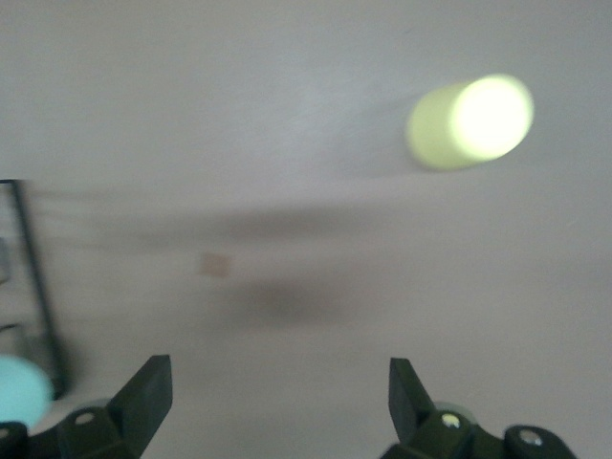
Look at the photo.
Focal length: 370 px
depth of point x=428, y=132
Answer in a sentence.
The camera sees point x=428, y=132 at a depth of 30 centimetres.

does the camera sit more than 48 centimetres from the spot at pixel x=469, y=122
No

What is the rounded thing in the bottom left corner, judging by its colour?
A light turquoise object, partly in view

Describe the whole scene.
A blurry view shows a plain greyish surface with a yellow-green cylindrical object at the upper right, its end very bright. Part of a dark frame and a rounded turquoise object are at the left edge. Two black gripper fingers reach in from the bottom, with nothing held between them.

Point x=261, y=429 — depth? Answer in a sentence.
The picture puts point x=261, y=429 at a depth of 40 centimetres.

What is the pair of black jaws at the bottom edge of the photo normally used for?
They are used to grip and hold objects.

